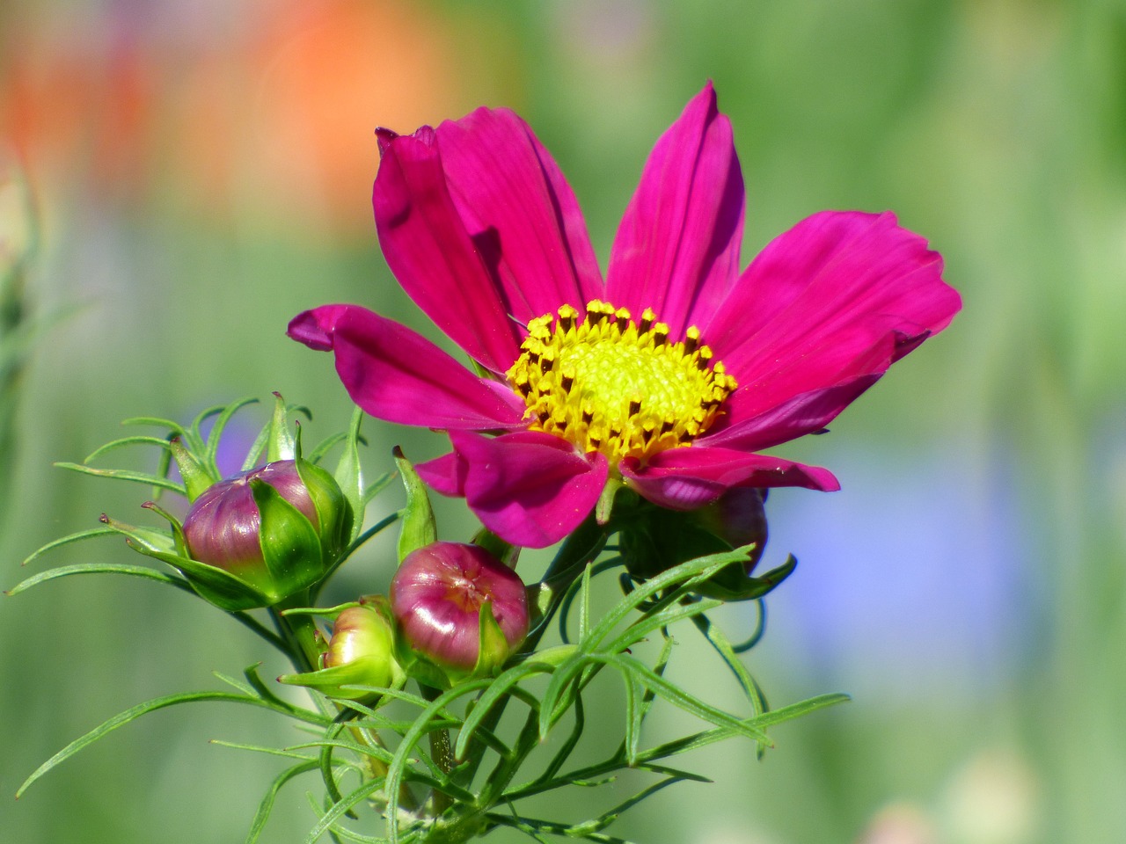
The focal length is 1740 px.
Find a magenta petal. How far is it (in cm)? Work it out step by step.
Pixel: (682, 221)
Opposite edges: (659, 318), (711, 84)
Size in pixels = sqrt((711 - 659)^2 + (318 - 84)^2) = 240 px
Physical size: about 2.0 cm
Depth = focal length * physical size / size in pixels = 1740 * 2.0 / 240 = 14.5 cm
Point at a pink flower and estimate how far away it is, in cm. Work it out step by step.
Pixel: (623, 336)
Opposite edges: (303, 313), (938, 331)
Size in pixels = sqrt((938 - 303)^2 + (331 - 313)^2) = 635 px
Physical size: about 5.0 cm
Depth = focal length * physical size / size in pixels = 1740 * 5.0 / 635 = 13.7 cm
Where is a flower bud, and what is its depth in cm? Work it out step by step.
Pixel: (272, 527)
Opposite edges: (184, 539), (350, 517)
Size in pixels = sqrt((350 - 184)^2 + (539 - 517)^2) = 167 px
Physical size: about 1.1 cm
Depth = focal length * physical size / size in pixels = 1740 * 1.1 / 167 = 11.5 cm
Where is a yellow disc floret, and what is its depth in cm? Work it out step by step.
Pixel: (618, 381)
Opposite edges: (513, 365), (722, 401)
Size in pixels = sqrt((722 - 513)^2 + (401 - 365)^2) = 212 px
Physical size: about 1.7 cm
Depth = focal length * physical size / size in pixels = 1740 * 1.7 / 212 = 14.0 cm
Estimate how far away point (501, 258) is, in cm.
14.1
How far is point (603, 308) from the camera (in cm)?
14.5
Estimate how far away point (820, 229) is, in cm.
13.8
